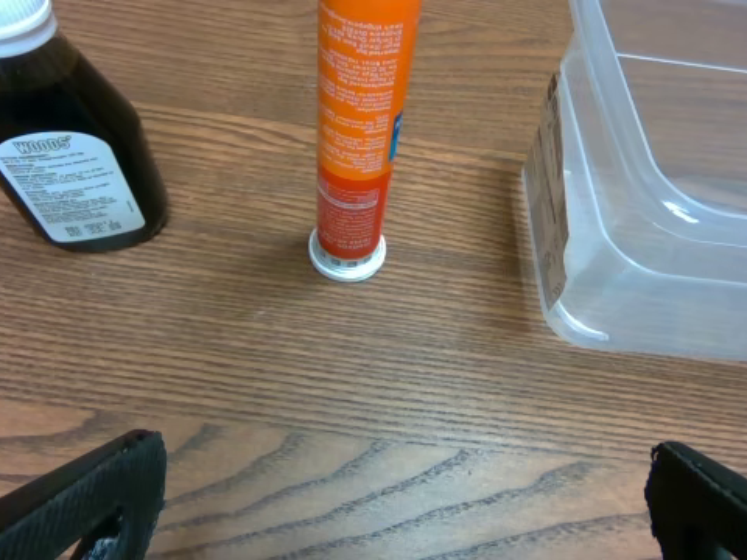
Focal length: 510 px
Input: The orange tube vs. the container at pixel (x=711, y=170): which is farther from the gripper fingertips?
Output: container
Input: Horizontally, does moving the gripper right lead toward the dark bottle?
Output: no
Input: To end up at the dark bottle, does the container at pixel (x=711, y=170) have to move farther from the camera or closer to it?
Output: closer
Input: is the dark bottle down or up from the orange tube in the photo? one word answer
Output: down
